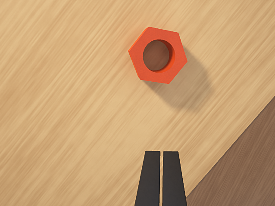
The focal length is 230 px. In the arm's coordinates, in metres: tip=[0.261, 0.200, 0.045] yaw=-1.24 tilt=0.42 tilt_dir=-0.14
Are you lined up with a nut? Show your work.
Nut: at (173, 59)
Where the gripper would land: (137, 103)
Offset right in the picture ≈ 0.027 m
Offset up in the picture ≈ 0.038 m
Picture right, in the arm's axes = (cos(yaw), sin(yaw)) = (cos(-1.24), sin(-1.24)) = (0.325, -0.946)
Picture up, in the arm's axes = (-sin(yaw), cos(yaw)) = (0.946, 0.325)
Move = offset right * picture right + offset up * picture up = 0.027 * (0.325, -0.946) + 0.038 * (0.946, 0.325) = (0.045, -0.013) m
Goal = tip + move = (0.261, 0.200) + (0.045, -0.013) = (0.306, 0.187) m
Length of the move = sqrt(0.045^2 + (-0.013)^2) = 0.047 m
Lined up (within 0.02 m)? 0.047 >= 0.02, so no
